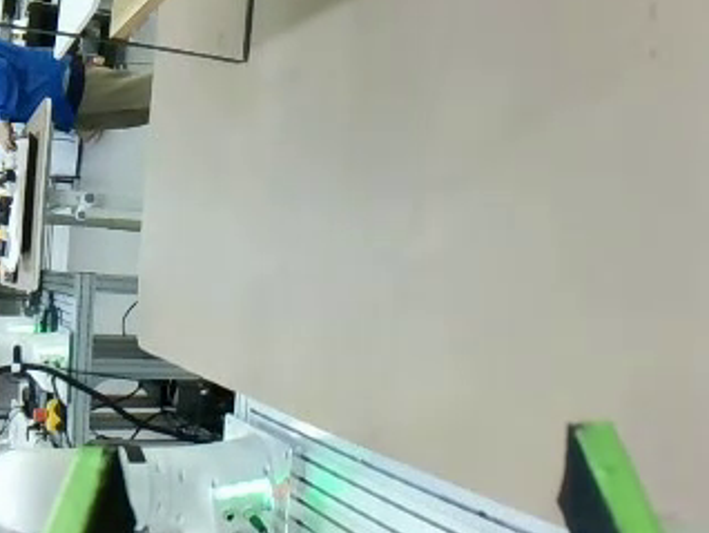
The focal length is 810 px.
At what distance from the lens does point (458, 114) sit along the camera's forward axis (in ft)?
1.789

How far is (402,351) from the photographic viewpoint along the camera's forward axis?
1.947 feet

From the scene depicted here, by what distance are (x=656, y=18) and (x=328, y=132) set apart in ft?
1.208

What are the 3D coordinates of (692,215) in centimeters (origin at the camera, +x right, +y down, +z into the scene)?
(16.8, -2.4, 37.5)

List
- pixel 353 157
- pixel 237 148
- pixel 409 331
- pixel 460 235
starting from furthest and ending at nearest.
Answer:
pixel 237 148, pixel 353 157, pixel 409 331, pixel 460 235

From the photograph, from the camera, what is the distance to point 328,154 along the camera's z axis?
710mm

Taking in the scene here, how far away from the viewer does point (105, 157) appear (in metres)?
4.907

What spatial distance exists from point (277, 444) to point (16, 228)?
1.652m

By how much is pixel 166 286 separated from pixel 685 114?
862mm

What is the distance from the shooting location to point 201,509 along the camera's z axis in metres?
1.032

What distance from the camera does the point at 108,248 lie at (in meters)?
3.267

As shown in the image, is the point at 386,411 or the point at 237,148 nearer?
the point at 386,411

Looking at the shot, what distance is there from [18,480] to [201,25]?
2.129ft

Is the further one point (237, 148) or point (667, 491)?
point (237, 148)

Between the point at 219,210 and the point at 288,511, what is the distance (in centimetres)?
41.0

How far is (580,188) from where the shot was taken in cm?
44.3

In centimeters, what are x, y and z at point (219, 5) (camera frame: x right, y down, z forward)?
(-17.0, -33.3, 97.8)

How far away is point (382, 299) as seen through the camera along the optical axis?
62.1cm

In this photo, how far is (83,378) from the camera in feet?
7.773

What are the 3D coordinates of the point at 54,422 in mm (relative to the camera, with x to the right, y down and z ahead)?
(-925, 494, 2348)

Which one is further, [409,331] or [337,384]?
[337,384]

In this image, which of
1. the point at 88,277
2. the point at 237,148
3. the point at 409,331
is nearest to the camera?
the point at 409,331

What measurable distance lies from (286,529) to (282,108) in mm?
563
